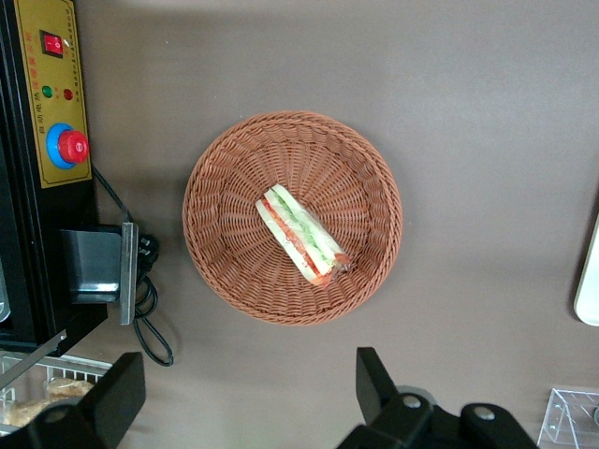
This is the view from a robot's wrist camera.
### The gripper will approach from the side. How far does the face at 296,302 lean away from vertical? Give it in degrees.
Approximately 33°.

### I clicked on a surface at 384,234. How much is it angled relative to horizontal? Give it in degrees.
Approximately 65°.

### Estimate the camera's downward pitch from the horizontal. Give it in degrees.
Approximately 75°.

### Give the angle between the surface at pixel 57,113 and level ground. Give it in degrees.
Approximately 89°.

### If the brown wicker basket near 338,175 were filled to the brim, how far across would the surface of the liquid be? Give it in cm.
Approximately 27.3 cm.

